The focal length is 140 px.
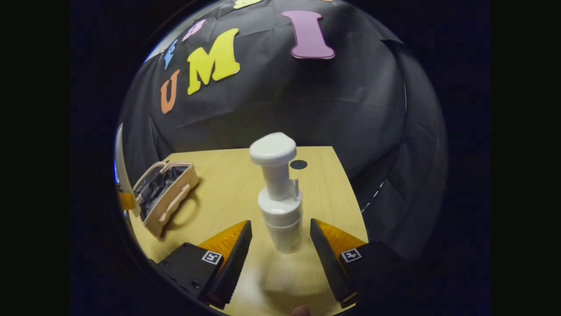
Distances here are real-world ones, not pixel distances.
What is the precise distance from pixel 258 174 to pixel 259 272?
333 mm

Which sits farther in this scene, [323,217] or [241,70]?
[241,70]

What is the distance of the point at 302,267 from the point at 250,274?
0.09m

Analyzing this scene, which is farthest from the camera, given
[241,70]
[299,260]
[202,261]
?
[241,70]

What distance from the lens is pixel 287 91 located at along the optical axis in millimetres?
508

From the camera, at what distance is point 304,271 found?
184mm

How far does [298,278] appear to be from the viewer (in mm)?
173

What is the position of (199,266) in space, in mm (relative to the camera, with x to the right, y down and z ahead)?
(-48, 66, 58)

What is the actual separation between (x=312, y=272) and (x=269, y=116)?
2.039 ft

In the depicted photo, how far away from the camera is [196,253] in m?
0.07

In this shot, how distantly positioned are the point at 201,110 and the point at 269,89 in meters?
0.37

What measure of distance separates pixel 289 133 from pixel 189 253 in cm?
61.8

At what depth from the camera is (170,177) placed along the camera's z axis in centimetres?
44.1

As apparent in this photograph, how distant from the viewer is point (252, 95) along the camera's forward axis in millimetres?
531

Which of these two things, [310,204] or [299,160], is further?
[299,160]

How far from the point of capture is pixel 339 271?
0.201 feet

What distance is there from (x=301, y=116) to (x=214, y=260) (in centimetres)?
61.2

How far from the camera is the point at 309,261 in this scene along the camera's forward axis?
0.657 feet

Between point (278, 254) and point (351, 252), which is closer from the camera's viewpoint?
point (351, 252)

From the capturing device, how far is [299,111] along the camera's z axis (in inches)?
21.81

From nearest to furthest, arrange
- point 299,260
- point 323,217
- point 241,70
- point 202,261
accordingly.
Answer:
point 202,261, point 299,260, point 323,217, point 241,70

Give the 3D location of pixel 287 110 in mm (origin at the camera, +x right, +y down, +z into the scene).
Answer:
(41, -288, 558)

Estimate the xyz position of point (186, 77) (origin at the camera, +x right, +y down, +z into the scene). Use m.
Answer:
(-0.477, -0.548, 0.471)
